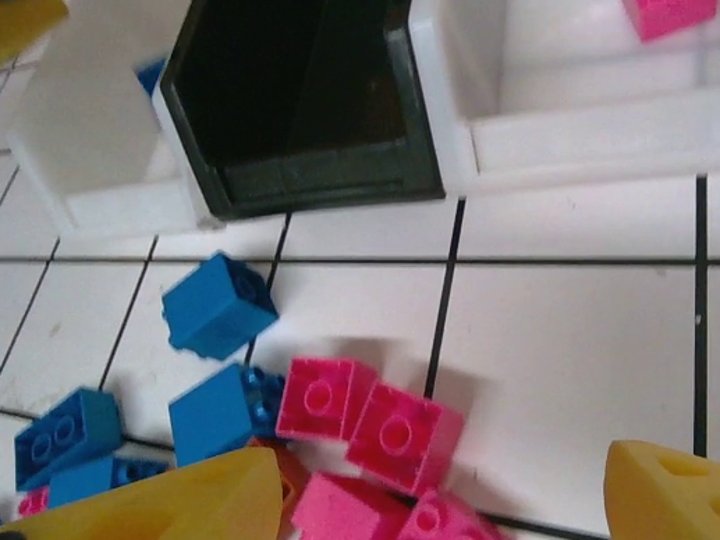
Suppose the image is cut down the middle and the two halves trade places. Would the blue brick at (219, 304) then sit in the right-hand half?
yes
In an unaltered print of this photo, which half, right or left, should you tell a friend to check for the blue brick at (219, 304)?
left
